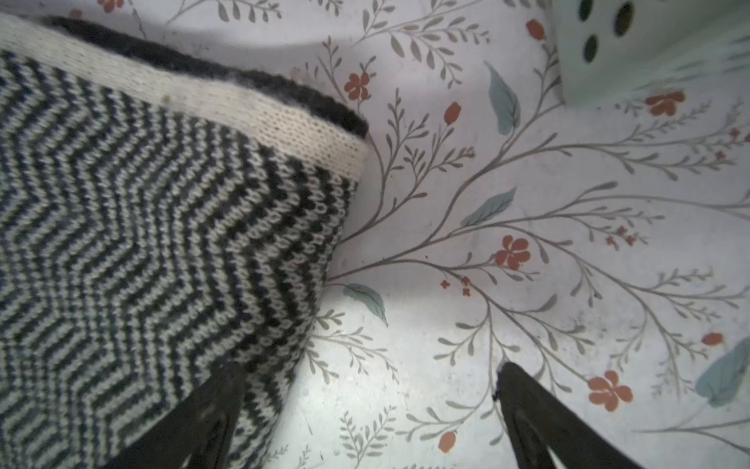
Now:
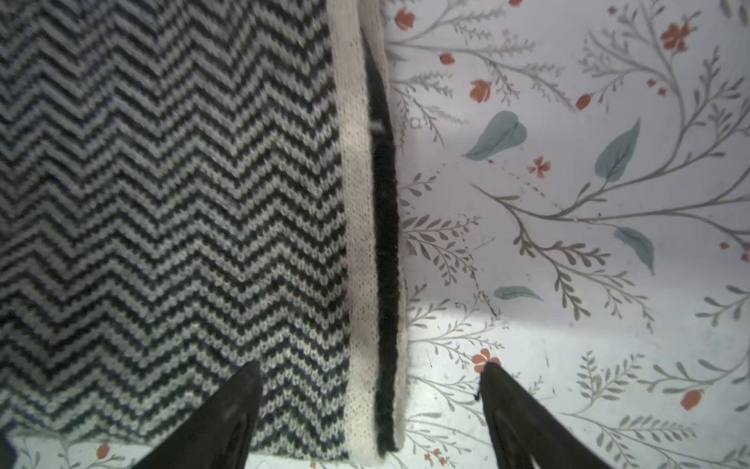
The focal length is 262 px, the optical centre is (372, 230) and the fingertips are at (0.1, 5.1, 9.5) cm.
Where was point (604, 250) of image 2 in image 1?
[338, 310]
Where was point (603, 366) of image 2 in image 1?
[361, 425]
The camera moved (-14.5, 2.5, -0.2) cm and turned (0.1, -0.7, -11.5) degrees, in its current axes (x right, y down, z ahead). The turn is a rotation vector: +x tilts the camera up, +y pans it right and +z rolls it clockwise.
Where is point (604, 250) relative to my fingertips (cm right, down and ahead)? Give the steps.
Same point in image 1: (338, 310)
Lens distortion: small
Without the rotation = (338, 310) rotated by (-0.1, 0.7, 11.5) degrees = (326, 302)
Shift in x = 326 - 604 = -278 px
Pixels from centre = 326 - 372 = -46 px
Depth = (focal length * move right - pixels from centre * move ahead) / shift = (262 * (-14.5) - (-46) * (-0.2)) / (-278) = (-3799 - 9.2) / (-278) = -3808.2 / (-278) = 13.7 cm
Right of the camera = (x - centre x) * depth / focal length = (604 - 372) * 13.7 / 262 = 12.1 cm
Down from the camera = (y - centre y) * depth / focal length = (250 - 230) * 13.7 / 262 = 1.0 cm
From the fingertips = (right, down, depth) - fingertips = (12.1, 1.0, 13.7) - (0.1, 5.1, 9.5) = (12.0, -4.1, 4.2) cm
If I closed now, would that point be between the fingertips? no
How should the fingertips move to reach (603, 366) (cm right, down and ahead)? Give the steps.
Same point in image 1: (361, 425)
Lens distortion: small
Without the rotation = (361, 425) rotated by (-0.1, 0.7, 11.5) degrees = (325, 420)
Shift in x = 325 - 603 = -278 px
Pixels from centre = 325 - 372 = -47 px
Depth = (focal length * move right - pixels from centre * move ahead) / shift = (262 * (-14.5) - (-47) * (-0.2)) / (-278) = (-3799 - 9.4) / (-278) = -3808.4 / (-278) = 13.7 cm
Right of the camera ~ 12.1 cm
Down from the camera ~ 6.7 cm
From the fingertips = (right, down, depth) - fingertips = (12.1, 6.7, 13.7) - (0.1, 5.1, 9.5) = (12.0, 1.6, 4.2) cm
If I closed now, would that point be between the fingertips? no
